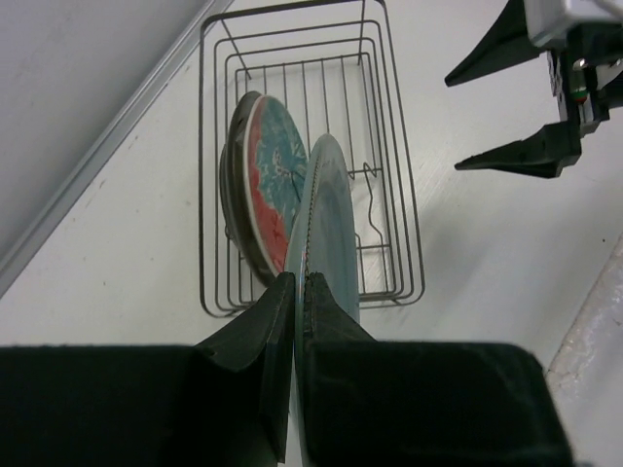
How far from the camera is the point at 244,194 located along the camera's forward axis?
13.14 inches

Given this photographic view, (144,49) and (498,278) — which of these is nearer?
(498,278)

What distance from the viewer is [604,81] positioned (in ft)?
0.728

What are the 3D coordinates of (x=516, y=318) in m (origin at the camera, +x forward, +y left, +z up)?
(0.488, -0.261, -0.103)

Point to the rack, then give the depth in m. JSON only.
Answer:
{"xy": [409, 224], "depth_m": 0.529}

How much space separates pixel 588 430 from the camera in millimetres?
452

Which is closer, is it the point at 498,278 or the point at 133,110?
the point at 498,278

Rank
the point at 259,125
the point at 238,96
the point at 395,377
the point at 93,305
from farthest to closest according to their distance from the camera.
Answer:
the point at 238,96 > the point at 93,305 > the point at 259,125 > the point at 395,377

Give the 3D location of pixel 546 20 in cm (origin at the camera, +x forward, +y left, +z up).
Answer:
(18.5, -11.4, 10.7)

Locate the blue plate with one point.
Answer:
[326,224]

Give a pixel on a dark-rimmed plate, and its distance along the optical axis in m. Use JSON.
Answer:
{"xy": [232, 186], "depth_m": 0.336}

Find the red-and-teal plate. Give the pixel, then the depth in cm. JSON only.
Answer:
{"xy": [277, 170], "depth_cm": 45.7}

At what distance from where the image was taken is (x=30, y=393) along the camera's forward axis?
0.032m

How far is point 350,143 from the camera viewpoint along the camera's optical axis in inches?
22.08

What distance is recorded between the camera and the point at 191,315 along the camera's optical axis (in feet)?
1.744

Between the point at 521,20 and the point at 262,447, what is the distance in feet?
0.995

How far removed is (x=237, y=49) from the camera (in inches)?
22.69

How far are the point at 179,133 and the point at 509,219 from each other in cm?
50.4

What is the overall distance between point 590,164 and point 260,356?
60.8 centimetres

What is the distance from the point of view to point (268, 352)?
7.7cm

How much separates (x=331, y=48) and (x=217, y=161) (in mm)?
255
